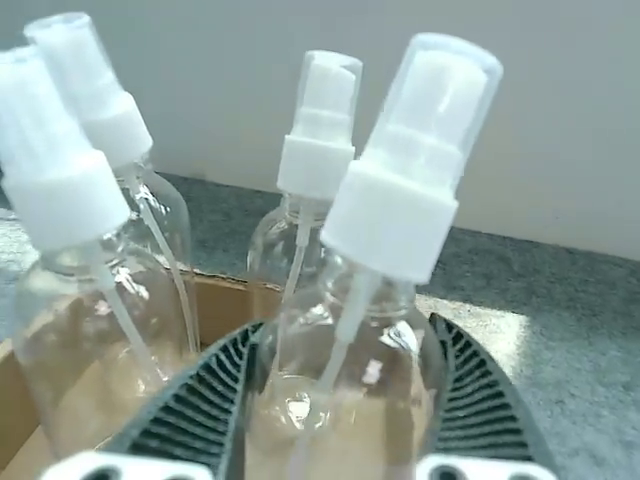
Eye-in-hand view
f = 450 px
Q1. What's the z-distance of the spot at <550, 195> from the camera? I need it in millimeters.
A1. roughly 333 mm

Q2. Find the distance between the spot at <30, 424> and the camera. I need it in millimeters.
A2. roughly 170 mm

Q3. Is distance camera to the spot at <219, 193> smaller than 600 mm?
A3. yes

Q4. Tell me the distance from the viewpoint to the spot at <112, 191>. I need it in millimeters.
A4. roughly 108 mm

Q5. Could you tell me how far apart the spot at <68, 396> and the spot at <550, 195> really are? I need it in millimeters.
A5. roughly 323 mm

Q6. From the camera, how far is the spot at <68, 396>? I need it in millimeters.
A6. roughly 121 mm

